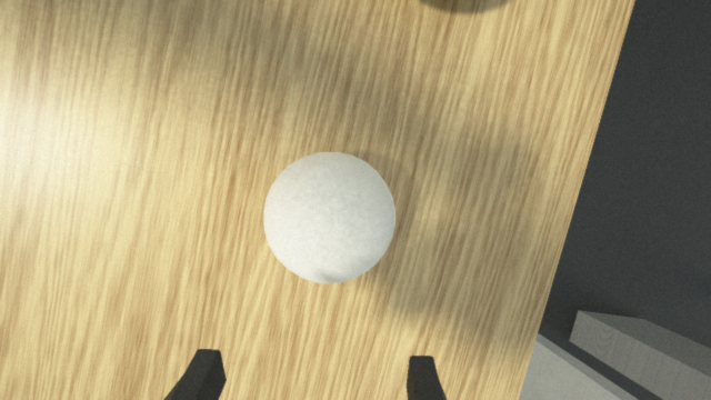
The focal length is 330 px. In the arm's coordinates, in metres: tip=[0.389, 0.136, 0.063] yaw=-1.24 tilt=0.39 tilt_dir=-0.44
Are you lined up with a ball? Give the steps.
Ball: pixel (329, 217)
Going straight down, the gripper lands at: (292, 271)
Error right in the picture ≈ 0.014 m
Error up in the picture ≈ 0.030 m
Picture right, in the arm's axes = (cos(yaw), sin(yaw)) = (cos(-1.24), sin(-1.24)) = (0.325, -0.946)
Picture up, in the arm's axes = (-sin(yaw), cos(yaw)) = (0.946, 0.325)
Move = error right × picture right + error up × picture up = 0.014 × (0.325, -0.946) + 0.030 × (0.946, 0.325) = (0.033, -0.003) m
Goal = tip + move = (0.389, 0.136) + (0.033, -0.003) = (0.422, 0.133) m
Distance to move = √(0.033² + (-0.003)²) = 0.033 m
Lined up (within 0.02 m)? 0.033 ≥ 0.02, so no
